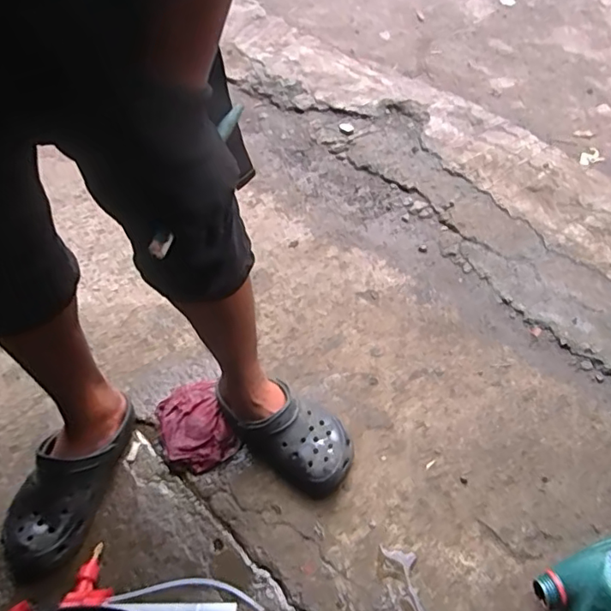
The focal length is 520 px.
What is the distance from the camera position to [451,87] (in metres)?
1.489

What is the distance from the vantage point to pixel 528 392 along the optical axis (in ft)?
2.910

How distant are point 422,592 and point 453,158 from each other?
994mm

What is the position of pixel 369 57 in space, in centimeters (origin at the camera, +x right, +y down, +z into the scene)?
(20.7, -77.4, 160.7)

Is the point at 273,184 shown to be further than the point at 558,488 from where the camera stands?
Yes

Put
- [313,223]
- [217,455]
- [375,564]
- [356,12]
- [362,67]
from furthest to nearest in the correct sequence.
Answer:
[356,12] → [362,67] → [313,223] → [217,455] → [375,564]

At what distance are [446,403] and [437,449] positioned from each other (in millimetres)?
94

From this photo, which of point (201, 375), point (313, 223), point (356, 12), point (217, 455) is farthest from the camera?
point (356, 12)

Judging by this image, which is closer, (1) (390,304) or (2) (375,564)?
(2) (375,564)

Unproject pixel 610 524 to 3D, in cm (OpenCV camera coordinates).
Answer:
(45.5, 32.7, 72.5)

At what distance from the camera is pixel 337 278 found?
1101 millimetres

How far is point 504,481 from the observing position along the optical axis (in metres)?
0.787

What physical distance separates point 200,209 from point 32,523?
1.869ft

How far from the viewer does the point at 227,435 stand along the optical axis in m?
0.881

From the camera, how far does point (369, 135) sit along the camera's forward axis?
1.388m

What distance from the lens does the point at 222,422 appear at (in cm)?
89.5

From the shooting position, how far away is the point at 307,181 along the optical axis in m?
1.334

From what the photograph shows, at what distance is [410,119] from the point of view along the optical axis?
4.603 ft

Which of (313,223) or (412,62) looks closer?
(313,223)

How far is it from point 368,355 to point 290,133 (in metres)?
0.763

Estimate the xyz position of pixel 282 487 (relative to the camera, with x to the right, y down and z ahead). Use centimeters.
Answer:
(-3.1, 28.1, 82.4)

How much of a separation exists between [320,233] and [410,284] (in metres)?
0.251

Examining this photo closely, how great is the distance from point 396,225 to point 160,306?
0.545 metres
